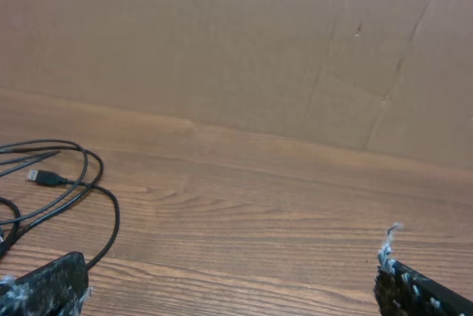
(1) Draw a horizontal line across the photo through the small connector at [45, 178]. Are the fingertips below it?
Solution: Yep.
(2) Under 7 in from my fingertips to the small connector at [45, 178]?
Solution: Nope.
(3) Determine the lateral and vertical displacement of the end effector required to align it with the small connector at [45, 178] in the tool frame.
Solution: Left by 9.2 in, then down by 4.0 in.
